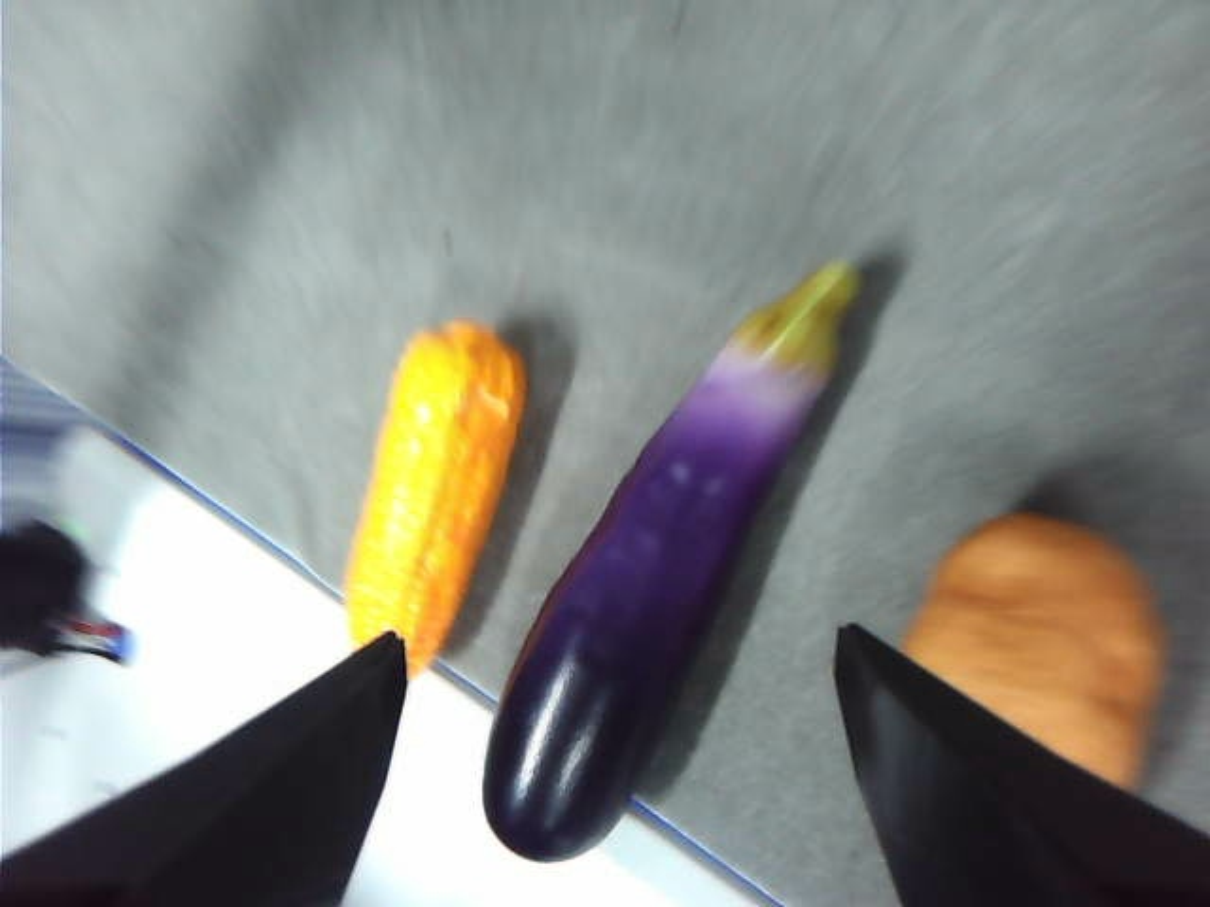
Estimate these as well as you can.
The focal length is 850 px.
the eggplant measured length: 178 mm
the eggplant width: 42 mm
